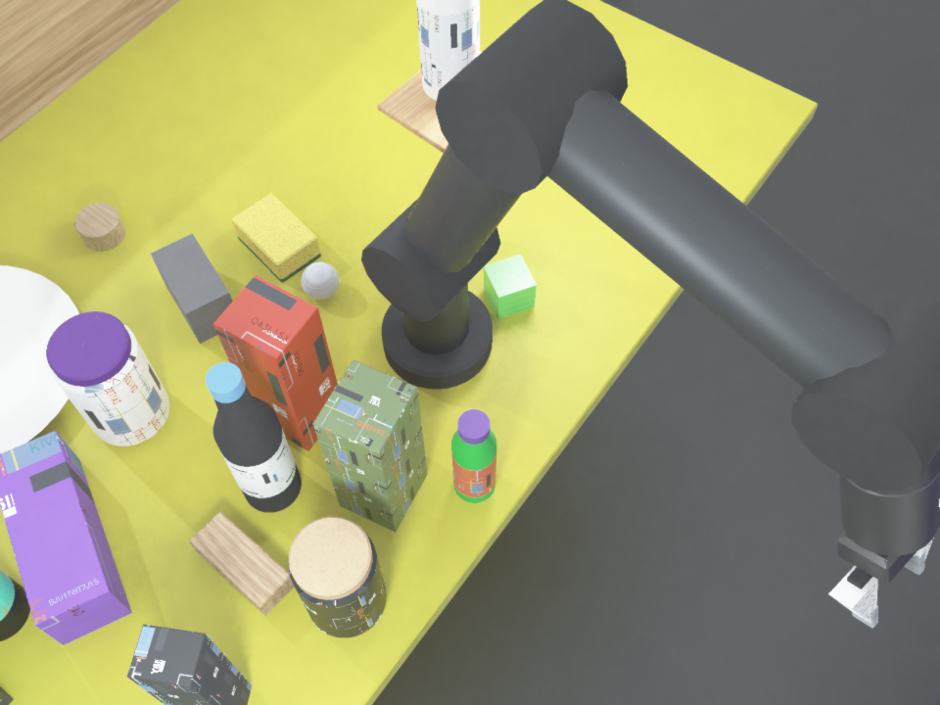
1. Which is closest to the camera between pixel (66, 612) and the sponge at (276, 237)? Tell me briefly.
Pixel (66, 612) is closer.
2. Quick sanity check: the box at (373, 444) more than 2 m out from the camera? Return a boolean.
false
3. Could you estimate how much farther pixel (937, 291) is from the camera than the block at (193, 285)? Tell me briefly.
Around 0.904 m, I think.
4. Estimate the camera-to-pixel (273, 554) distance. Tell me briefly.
It's 1.006 m away.
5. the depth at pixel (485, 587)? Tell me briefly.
Roughly 1.705 m from the viewpoint.
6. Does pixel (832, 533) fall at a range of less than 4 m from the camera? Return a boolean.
true
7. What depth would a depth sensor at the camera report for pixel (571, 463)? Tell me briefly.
1.819 m from the camera.
